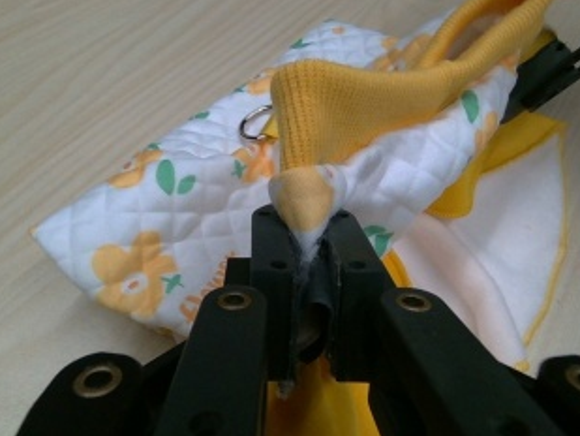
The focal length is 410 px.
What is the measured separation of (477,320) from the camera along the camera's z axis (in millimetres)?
172

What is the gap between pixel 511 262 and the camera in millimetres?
189

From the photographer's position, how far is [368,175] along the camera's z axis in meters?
0.103

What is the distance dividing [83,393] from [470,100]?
124mm

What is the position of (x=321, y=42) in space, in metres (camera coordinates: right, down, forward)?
(0.017, -0.092, 0.215)

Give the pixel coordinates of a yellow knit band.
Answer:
(380, 96)

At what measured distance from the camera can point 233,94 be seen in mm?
189

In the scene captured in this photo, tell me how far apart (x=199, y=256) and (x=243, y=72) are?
0.135 meters

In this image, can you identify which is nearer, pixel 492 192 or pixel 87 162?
pixel 87 162

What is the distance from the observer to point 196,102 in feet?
0.721

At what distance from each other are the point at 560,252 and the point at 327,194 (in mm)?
155

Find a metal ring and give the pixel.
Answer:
(256, 123)

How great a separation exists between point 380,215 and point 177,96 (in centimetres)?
15.3

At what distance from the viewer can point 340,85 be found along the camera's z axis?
100mm

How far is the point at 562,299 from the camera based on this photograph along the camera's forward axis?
18.2cm

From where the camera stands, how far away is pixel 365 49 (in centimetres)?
21.0

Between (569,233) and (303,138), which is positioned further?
(569,233)

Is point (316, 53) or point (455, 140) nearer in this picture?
point (455, 140)

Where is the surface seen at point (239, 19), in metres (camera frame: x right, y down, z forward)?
(-0.033, -0.130, 0.264)
